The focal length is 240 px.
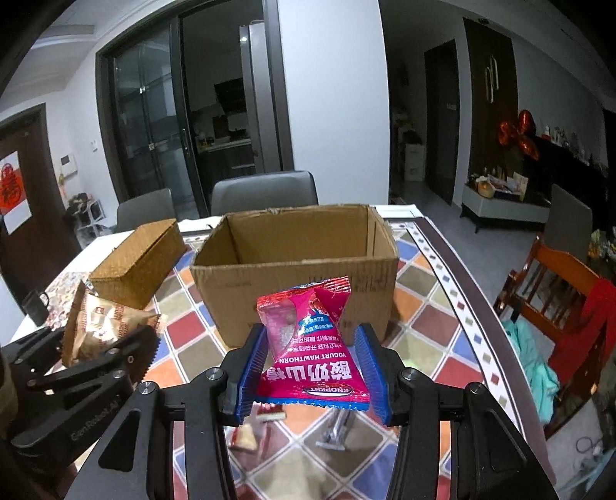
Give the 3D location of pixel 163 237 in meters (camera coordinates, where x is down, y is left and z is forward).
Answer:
(-0.066, 0.353, 0.487)

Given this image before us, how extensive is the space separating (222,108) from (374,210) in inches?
150.52

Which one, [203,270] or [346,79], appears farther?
[346,79]

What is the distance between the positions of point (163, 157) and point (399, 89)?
3.574 m

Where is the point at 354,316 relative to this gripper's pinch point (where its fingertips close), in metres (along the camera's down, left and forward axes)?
(0.025, -0.050, 0.146)

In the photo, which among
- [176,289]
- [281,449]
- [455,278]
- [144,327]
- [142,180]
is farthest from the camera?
[142,180]

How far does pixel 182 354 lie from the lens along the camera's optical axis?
12.57 inches

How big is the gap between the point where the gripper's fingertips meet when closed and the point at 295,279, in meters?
0.116

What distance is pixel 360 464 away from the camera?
184 mm

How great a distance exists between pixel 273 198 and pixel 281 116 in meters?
0.773

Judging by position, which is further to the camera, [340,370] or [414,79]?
[414,79]

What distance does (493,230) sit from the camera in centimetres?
194.9

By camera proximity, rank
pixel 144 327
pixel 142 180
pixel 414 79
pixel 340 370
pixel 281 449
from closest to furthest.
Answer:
pixel 340 370 < pixel 144 327 < pixel 281 449 < pixel 142 180 < pixel 414 79

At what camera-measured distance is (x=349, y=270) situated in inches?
9.18

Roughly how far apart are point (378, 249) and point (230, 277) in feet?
0.649

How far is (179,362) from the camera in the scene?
305 mm

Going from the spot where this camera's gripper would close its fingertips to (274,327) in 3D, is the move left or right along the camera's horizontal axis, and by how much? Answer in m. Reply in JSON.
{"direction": "left", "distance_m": 0.019}

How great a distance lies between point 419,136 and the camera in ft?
9.695

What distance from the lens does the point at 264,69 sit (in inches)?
42.85

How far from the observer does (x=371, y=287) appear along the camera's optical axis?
24.7 centimetres

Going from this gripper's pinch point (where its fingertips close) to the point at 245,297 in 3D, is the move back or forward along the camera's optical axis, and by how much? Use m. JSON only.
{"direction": "forward", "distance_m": 0.130}

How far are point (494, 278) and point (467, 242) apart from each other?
51.4cm

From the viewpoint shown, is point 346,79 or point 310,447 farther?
point 346,79

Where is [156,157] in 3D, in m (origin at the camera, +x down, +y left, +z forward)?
(-0.828, 1.199, 1.408)

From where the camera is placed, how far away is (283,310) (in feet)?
0.384

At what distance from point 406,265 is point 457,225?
2.106 m

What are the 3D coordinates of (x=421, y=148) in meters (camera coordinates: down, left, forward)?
(-1.689, -1.596, 2.896)
